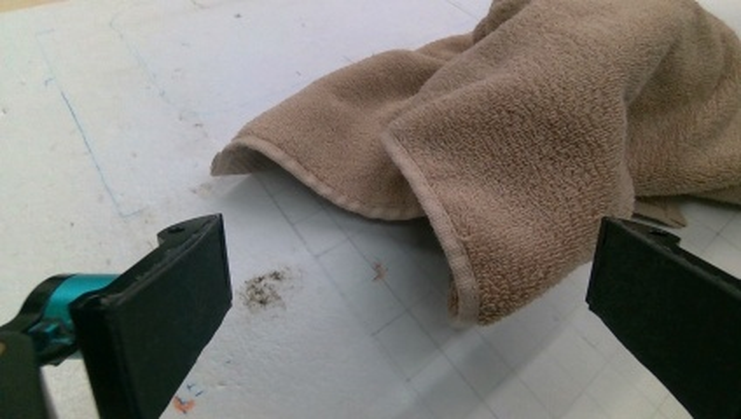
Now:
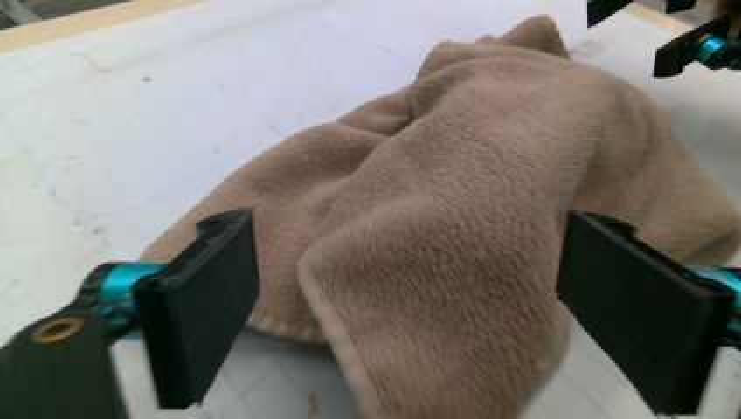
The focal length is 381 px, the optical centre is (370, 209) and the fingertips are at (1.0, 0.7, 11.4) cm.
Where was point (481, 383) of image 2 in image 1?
[544, 224]
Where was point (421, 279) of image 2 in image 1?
[494, 138]
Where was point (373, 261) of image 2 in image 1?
[451, 122]
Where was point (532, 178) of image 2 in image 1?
[605, 55]
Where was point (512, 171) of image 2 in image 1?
[587, 50]
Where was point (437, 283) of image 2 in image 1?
[509, 142]
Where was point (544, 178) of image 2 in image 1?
[617, 56]
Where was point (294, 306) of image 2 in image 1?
[366, 191]
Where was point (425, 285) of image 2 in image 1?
[497, 143]
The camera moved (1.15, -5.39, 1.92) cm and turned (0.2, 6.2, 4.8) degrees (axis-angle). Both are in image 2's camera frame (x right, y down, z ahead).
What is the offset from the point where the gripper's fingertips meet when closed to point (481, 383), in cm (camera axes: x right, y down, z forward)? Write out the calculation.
Same point in image 1: (544, 224)
Lens distortion: small
With the camera's turn undone = (544, 224) rotated by (-0.2, -6.2, -4.8) degrees = (497, 212)
Disparity in y = 212 - 383 = -171 px
Pixels from centre = 212 - 209 = 3 px
Depth = (focal length * move down - pixels from centre * move ahead) / disparity = (381 * (-5.39) - 3 * 1.92) / (-171) = (-2053.59 - 5.76) / (-171) = -2059.35 / (-171) = 12.0 cm
Right of the camera = (x - centre x) * depth / focal length = (481 - 370) * 12.0 / 381 = 3.5 cm
Down from the camera = (y - centre y) * depth / focal length = (383 - 209) * 12.0 / 381 = 5.5 cm
From the fingertips = (right, down, depth) - fingertips = (3.5, 5.5, 12.0) - (1.0, 0.7, 11.4) = (2.5, 4.8, 0.6) cm
Between the fingers? no
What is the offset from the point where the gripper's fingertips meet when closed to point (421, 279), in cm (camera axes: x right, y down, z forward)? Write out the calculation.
Same point in image 1: (494, 138)
Lens distortion: small
With the camera's turn undone = (494, 138) rotated by (-0.2, -6.2, -4.8) degrees = (444, 133)
Disparity in y = 133 - 279 = -146 px
Pixels from centre = 133 - 209 = -76 px
Depth = (focal length * move down - pixels from centre * move ahead) / disparity = (381 * (-5.39) - (-76) * 1.92) / (-146) = (-2053.59 - (-145.92)) / (-146) = -1907.67 / (-146) = 13.1 cm
Right of the camera = (x - centre x) * depth / focal length = (421 - 370) * 13.1 / 381 = 1.8 cm
Down from the camera = (y - centre y) * depth / focal length = (279 - 209) * 13.1 / 381 = 2.4 cm
From the fingertips = (right, down, depth) - fingertips = (1.8, 2.4, 13.1) - (1.0, 0.7, 11.4) = (0.8, 1.7, 1.7) cm
Between the fingers? no
